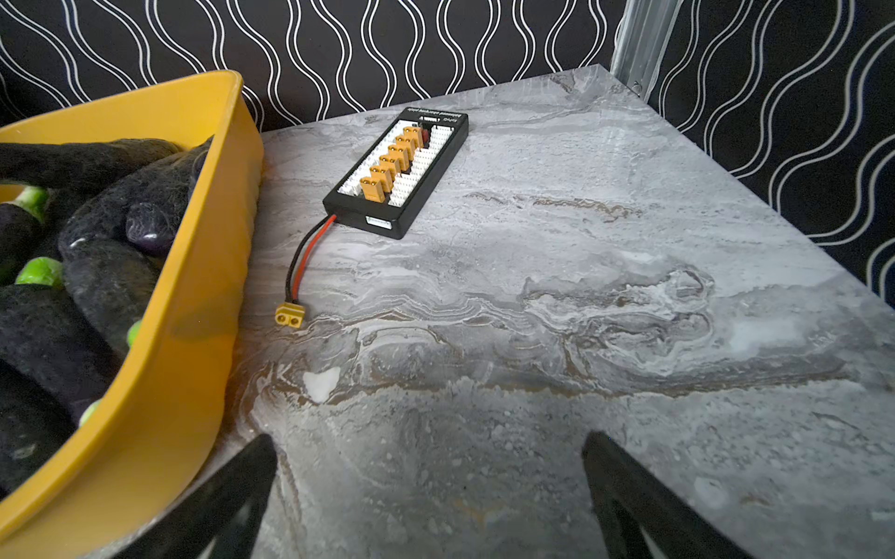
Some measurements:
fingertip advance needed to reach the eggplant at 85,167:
18.0cm
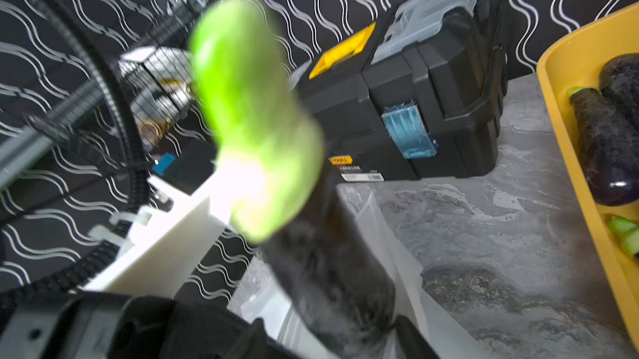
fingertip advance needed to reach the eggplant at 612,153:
14.4cm
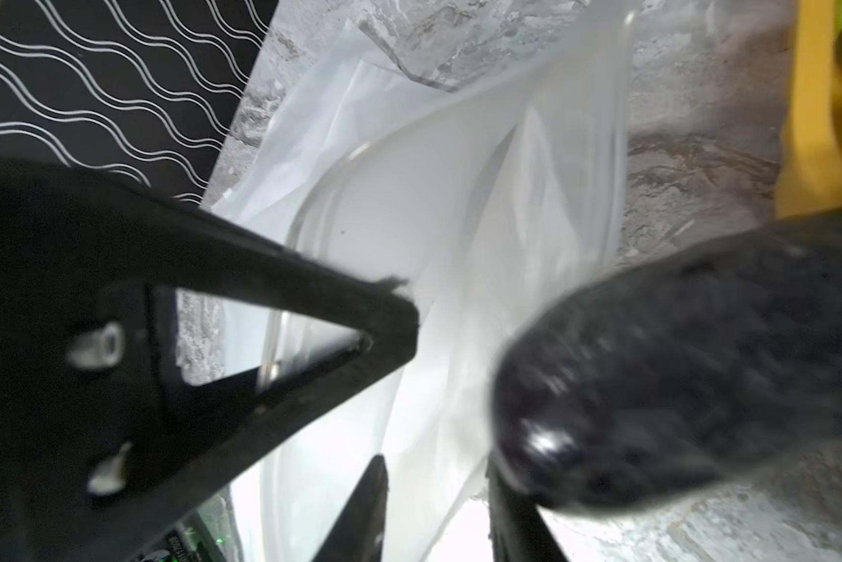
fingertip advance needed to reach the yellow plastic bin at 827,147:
3.9cm
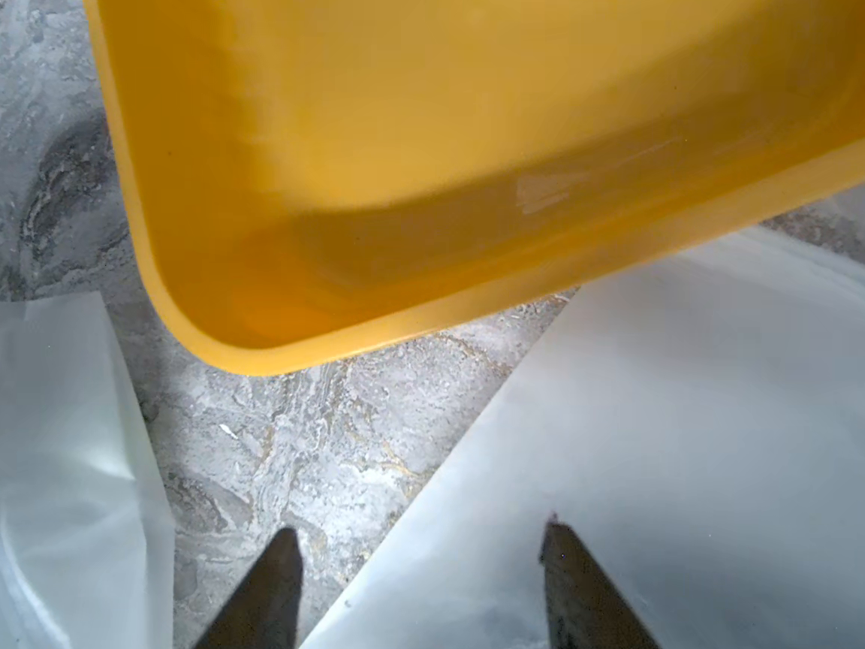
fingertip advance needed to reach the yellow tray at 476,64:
15.2cm
